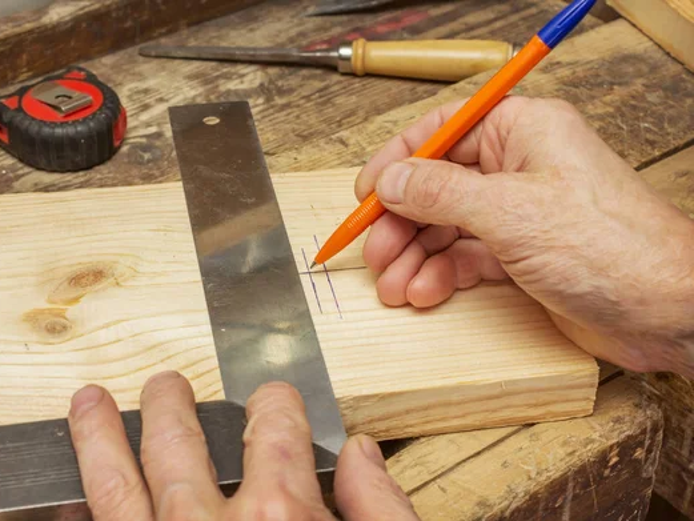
**Question:** Please, the length of the chisel at (365, 57) in millimetres? Answer in a sentence.
**Answer:** At full length, the chisel at (365, 57) measures close to 193mm.

**Question:** How wide is the metal blade of square at (249, 264) from the gripper's point of view in millimetres? Answer in a sentence.
**Answer:** Measured across, the metal blade of square at (249, 264) comes to 37mm.

**Question:** Width of the chisel at (365, 57) please. Use millimetres. Answer in a sentence.
**Answer:** The physical width of the chisel at (365, 57) comes out to 17mm.

**Question:** The chisel metal blade at (243, 55) — how wide is it in reality in millimetres? Answer in a sentence.
**Answer:** Measured across, the chisel metal blade at (243, 55) comes to 7mm.

**Question:** How do the metal blade of square at (249, 264) and the chisel at (365, 57) compare, which is closer to the camera? Answer in a sentence.
**Answer:** Of the two, the metal blade of square at (249, 264) and the chisel at (365, 57), the one nearest the camera is the metal blade of square.

**Question:** Find the depth of the black rubber casing of tape measure at (59, 128). Use millimetres. Answer in a sentence.
**Answer:** The depth of the black rubber casing of tape measure at (59, 128) is 634mm.

**Question:** What's the length of the vector from the black rubber casing of tape measure at (59, 128) to the chisel at (365, 57) in millimetres? Answer in a sentence.
**Answer:** In the real scene, the black rubber casing of tape measure at (59, 128) and the chisel at (365, 57) are separated by 173mm, point to point.

**Question:** The chisel metal blade at (243, 55), length end to end in millimetres? Answer in a sentence.
**Answer:** The overall length of the chisel metal blade at (243, 55) works out to 105mm.

